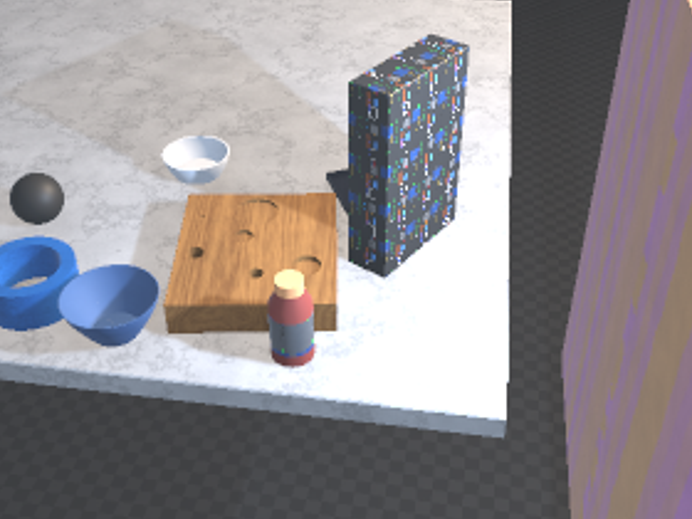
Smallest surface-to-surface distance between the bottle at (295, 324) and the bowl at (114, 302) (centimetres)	12.1
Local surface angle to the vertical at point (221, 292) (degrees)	88
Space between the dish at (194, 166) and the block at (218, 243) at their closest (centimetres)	7.0
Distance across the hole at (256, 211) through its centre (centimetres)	5.4
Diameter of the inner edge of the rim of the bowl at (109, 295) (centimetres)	10.2
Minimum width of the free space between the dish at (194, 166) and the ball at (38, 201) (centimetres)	13.8
